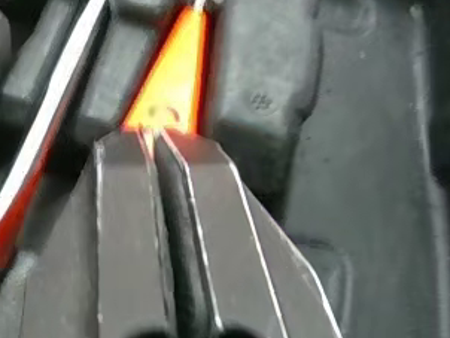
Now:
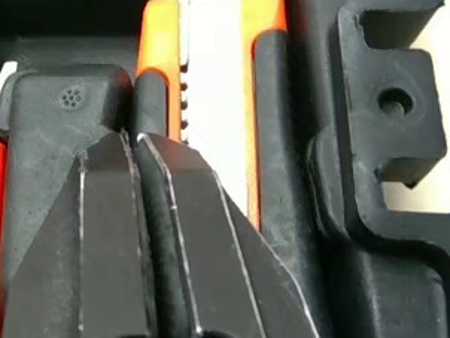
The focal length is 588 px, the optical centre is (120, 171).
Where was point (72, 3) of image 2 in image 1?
out of view
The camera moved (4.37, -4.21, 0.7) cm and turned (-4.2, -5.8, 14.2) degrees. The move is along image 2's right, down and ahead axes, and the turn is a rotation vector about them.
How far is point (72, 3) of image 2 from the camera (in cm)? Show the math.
Same point in image 1: out of view, so can't triangulate
Depth by eye ≈ 13.1 cm
